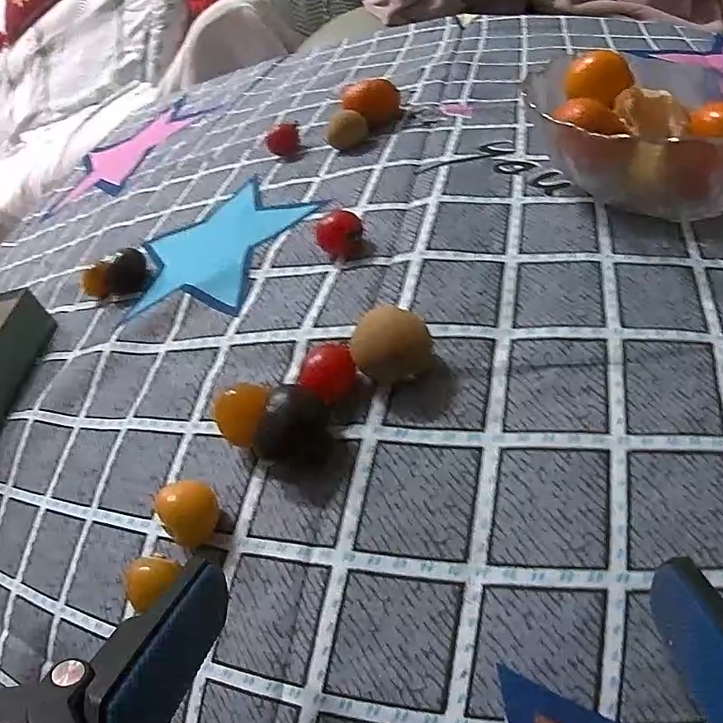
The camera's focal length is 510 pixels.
Does the tan-brown round fruit at (392, 342) fit in 0.04 meters of space side to side? Answer: Yes
